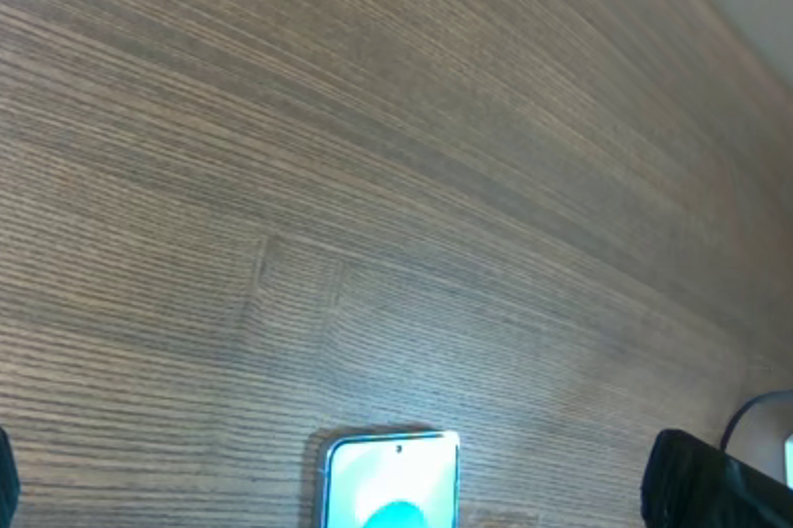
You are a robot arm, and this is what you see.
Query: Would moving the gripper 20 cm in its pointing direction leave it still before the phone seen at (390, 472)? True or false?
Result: False.
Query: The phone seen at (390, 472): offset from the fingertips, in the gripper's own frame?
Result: In the gripper's frame, the offset from the fingertips to the phone seen at (390, 472) is 21 mm to the right, 131 mm down and 122 mm forward.
